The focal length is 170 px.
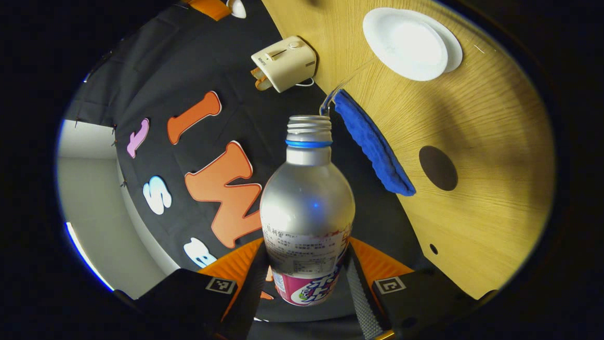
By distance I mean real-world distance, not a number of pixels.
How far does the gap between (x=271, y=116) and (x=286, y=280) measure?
0.487 metres

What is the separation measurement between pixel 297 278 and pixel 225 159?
0.482m

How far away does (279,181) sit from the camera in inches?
3.43

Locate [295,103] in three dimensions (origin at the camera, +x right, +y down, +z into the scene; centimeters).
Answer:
(-2.1, -24.1, 48.3)

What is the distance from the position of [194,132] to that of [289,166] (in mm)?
594

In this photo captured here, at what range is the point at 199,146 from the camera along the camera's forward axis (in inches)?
19.66

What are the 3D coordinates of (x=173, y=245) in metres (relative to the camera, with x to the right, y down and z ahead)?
(-0.610, 0.407, 0.519)

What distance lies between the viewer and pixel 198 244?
0.499m

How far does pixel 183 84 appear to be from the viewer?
42.9cm

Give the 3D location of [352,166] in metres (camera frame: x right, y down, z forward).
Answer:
(0.149, -0.013, 0.468)

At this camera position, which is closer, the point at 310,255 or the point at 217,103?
the point at 310,255

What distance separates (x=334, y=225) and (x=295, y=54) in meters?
0.378

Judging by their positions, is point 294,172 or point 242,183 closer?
point 294,172

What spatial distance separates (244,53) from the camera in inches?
18.23

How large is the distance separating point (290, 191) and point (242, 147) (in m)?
0.446

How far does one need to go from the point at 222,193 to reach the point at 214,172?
8.2 cm

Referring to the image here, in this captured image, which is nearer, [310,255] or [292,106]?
[310,255]

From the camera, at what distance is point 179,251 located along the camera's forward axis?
51.6 centimetres

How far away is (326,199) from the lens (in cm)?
8.0

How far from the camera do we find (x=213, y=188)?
489mm

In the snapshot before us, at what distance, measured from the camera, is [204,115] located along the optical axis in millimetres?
500
